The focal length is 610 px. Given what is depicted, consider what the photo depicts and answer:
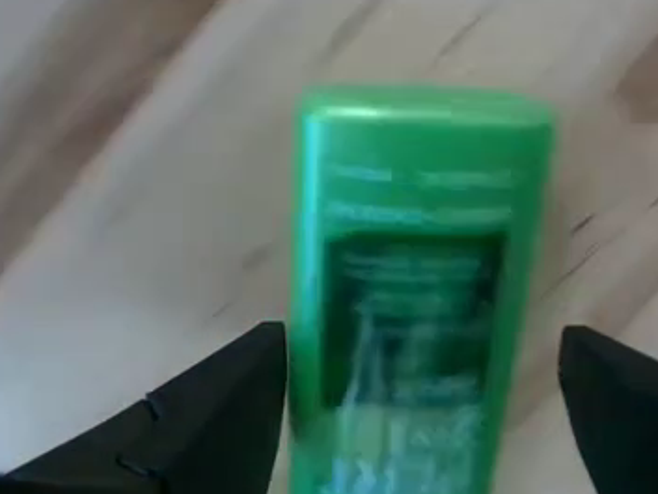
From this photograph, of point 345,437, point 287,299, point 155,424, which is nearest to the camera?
point 155,424

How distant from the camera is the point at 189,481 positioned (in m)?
0.07

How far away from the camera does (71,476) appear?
2.34 inches

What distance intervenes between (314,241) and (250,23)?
0.123 feet

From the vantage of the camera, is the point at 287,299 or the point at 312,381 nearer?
the point at 312,381

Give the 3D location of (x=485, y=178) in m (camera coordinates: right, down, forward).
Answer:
(0.022, -0.009, 0.082)

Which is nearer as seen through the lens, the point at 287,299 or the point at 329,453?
the point at 329,453

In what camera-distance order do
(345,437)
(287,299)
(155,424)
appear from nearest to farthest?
(155,424) < (345,437) < (287,299)

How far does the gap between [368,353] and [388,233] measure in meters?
0.02

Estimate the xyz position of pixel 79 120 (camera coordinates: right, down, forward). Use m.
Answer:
(-0.040, -0.020, 0.099)

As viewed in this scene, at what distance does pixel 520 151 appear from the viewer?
83 mm

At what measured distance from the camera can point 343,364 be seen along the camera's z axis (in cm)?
8.9

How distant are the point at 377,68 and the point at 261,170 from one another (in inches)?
1.02

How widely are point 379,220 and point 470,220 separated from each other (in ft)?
0.04

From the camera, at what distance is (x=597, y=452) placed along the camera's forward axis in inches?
3.43

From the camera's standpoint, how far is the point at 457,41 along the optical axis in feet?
0.33

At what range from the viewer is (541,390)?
0.13 meters

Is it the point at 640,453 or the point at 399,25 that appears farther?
the point at 399,25

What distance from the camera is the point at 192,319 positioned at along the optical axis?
11.3 centimetres

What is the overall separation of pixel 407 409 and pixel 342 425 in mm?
10

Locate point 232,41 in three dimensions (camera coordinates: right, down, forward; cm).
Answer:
(-1.5, -3.2, 9.7)

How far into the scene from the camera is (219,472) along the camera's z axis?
7.4cm

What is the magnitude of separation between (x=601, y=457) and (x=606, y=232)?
0.05 metres
